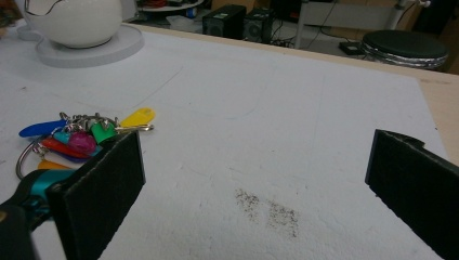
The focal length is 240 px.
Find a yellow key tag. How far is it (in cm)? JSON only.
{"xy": [144, 115], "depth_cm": 26.0}
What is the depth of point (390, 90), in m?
0.304
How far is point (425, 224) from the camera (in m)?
0.069
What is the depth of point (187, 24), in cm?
254.0
